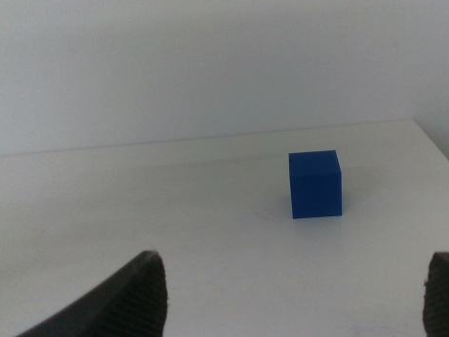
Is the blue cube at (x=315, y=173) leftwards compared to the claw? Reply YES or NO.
NO
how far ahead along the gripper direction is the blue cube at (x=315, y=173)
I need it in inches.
11.8 in
